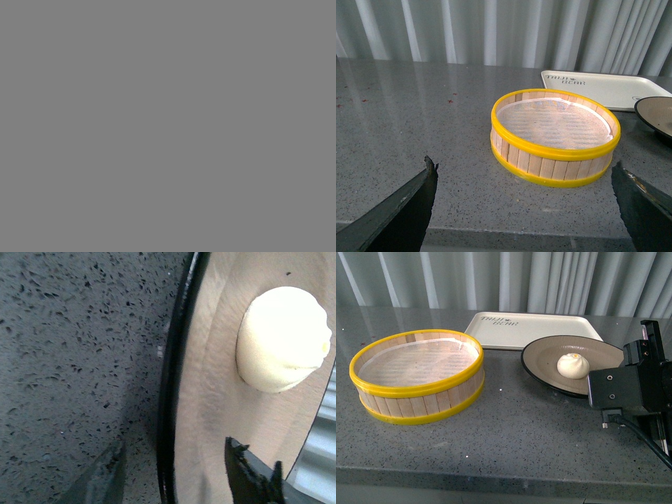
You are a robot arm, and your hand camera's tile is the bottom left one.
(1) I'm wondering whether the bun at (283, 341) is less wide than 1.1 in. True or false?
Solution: false
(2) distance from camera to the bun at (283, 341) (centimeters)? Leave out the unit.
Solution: 11.6
